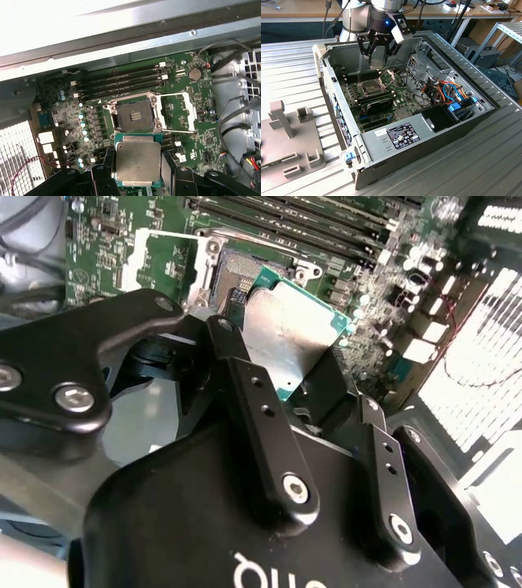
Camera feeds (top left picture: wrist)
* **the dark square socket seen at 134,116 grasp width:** 6.1 cm.
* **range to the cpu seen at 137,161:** 15.0 cm.
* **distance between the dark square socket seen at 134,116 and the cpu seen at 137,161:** 13.7 cm.
